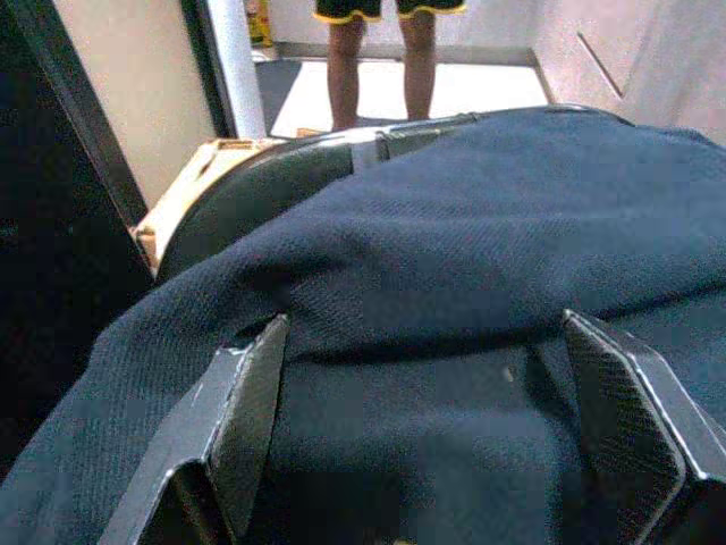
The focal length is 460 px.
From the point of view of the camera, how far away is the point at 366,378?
0.371 feet

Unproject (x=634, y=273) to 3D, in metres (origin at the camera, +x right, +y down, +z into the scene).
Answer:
(0.067, 0.000, 0.118)

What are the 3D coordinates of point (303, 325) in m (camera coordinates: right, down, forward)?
(-0.016, 0.013, 0.111)

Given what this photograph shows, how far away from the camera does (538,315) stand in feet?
0.365

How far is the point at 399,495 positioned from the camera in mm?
103

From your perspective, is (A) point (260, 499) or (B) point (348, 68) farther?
(B) point (348, 68)

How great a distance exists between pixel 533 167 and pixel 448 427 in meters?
0.103

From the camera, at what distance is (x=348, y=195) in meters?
0.130

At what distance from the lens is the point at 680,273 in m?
0.123

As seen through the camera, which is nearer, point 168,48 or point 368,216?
point 368,216

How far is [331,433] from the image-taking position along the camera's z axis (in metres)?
0.106

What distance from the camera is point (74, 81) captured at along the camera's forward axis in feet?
2.115

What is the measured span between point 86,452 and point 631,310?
0.419 feet

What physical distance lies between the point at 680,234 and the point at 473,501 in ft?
0.309

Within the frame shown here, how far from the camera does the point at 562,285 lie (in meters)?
0.112

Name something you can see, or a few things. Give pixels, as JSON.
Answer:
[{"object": "cardboard box", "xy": [187, 193]}]

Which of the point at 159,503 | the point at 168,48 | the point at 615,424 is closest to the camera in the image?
the point at 159,503

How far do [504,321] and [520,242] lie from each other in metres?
0.020
